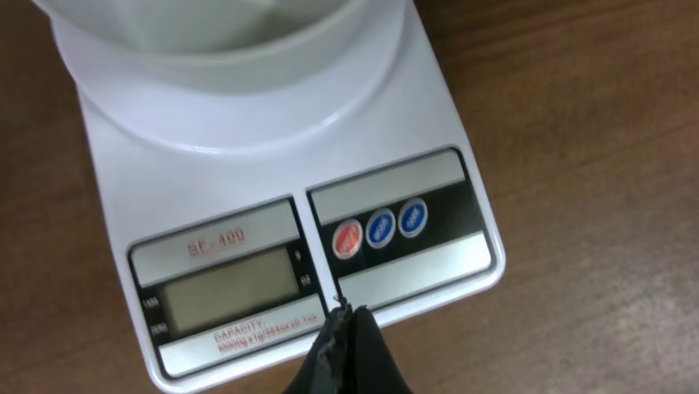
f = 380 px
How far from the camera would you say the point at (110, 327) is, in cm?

Roughly 16.4 centimeters

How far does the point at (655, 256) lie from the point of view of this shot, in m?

Roughly 0.177 meters

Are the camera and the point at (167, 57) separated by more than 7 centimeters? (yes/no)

Yes

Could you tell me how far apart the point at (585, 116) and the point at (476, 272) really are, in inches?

Roughly 4.2 inches

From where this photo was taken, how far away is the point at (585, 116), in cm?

Roughly 19.0 centimeters

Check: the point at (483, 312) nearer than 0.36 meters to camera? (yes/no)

Yes

